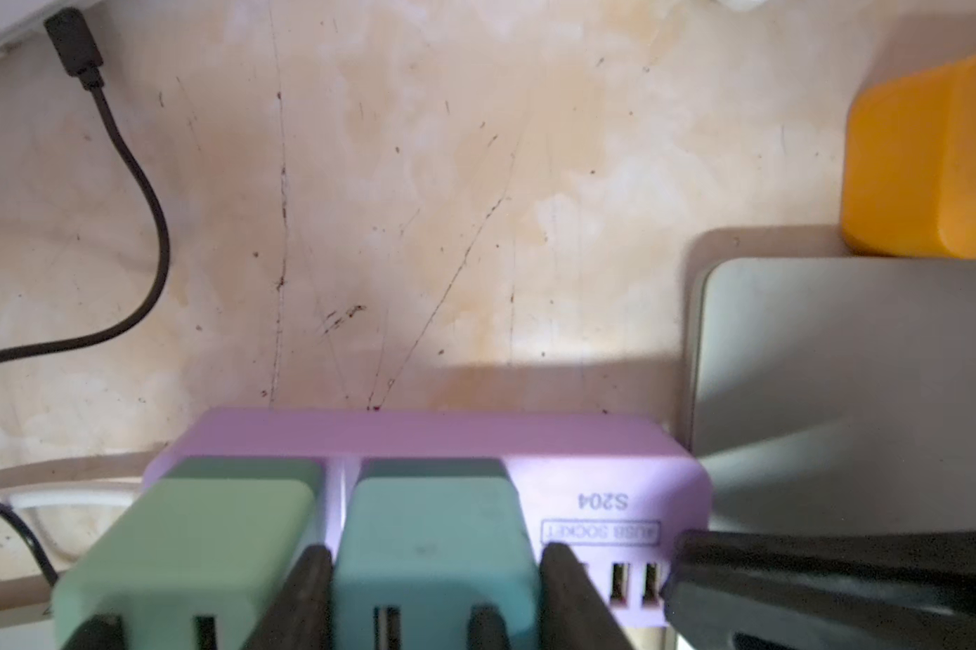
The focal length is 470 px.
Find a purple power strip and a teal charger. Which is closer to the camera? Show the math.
Purple power strip: at (615, 490), depth ≈ 13.0 cm
Teal charger: at (437, 551), depth ≈ 9.2 cm
Compare the depths: 9.2 < 13.0
Closer: teal charger
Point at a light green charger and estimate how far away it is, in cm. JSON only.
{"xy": [184, 568], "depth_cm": 8.7}
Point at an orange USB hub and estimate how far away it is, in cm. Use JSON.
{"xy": [971, 174], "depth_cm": 12.0}
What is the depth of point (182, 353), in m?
0.16
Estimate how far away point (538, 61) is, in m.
0.14
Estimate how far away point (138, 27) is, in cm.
14.3
